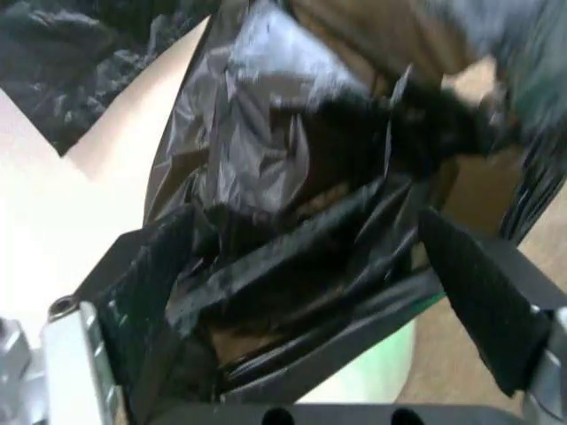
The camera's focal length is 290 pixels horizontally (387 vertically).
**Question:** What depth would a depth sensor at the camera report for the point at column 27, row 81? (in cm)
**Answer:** 38.3

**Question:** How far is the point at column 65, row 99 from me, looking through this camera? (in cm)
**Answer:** 40.2

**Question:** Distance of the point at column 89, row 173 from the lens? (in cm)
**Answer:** 45.9

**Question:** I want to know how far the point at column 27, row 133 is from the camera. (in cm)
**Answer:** 42.9

